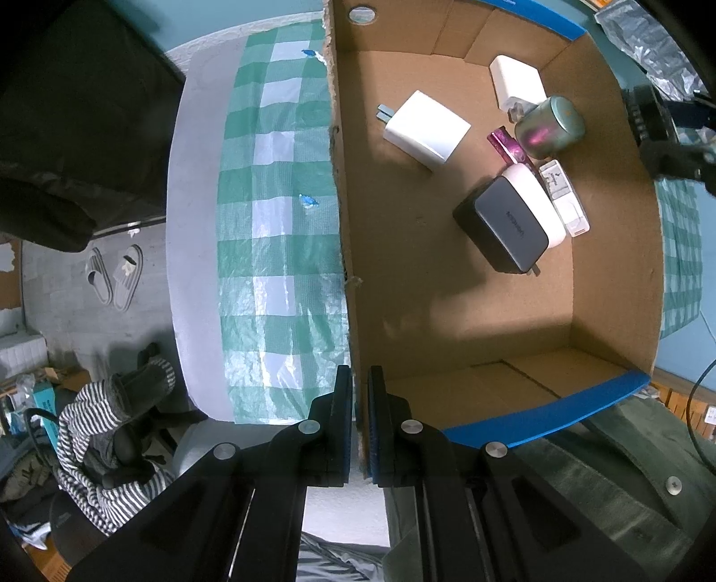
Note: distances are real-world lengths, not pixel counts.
line length the point at (318, 323) to the point at (413, 283): 77 mm
camera range to the point at (407, 203): 196 mm
sensor-to-point at (509, 275) distance: 205 mm
the point at (487, 313) observed depth: 208 mm
